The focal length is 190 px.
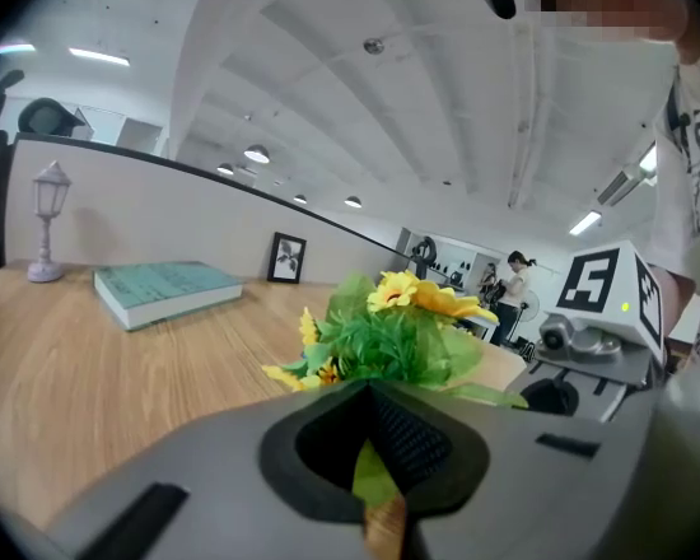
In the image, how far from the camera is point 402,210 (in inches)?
213.18

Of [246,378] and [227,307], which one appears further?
[227,307]

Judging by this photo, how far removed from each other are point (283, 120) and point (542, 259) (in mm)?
6757

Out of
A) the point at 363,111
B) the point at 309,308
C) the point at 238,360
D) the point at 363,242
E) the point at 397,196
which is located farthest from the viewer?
the point at 397,196

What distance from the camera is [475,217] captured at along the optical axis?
4.314 metres

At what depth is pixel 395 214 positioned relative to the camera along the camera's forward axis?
555.9 cm

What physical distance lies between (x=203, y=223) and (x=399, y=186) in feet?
19.518

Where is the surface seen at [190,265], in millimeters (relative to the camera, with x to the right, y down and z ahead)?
(-358, -34, 365)

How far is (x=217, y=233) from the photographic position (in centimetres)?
43.7

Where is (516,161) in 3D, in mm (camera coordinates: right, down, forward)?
(2756, -2058, 2258)

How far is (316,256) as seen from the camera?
717 millimetres

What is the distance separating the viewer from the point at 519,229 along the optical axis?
3.634 metres

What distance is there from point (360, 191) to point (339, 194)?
2.604ft

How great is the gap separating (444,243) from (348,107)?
4569 mm

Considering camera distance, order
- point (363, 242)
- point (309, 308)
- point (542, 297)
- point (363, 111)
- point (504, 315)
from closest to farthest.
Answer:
point (309, 308)
point (363, 242)
point (504, 315)
point (363, 111)
point (542, 297)

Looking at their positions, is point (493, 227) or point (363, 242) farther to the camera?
point (493, 227)

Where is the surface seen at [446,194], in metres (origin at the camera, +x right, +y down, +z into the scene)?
(2.624, -2.411, 4.678)

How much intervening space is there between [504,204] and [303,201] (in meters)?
6.172

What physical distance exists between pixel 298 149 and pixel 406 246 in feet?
13.776

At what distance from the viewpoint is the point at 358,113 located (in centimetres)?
301.2

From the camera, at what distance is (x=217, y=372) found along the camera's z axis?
175 mm

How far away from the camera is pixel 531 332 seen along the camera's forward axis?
3373mm

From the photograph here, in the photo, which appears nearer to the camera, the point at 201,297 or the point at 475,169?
the point at 201,297
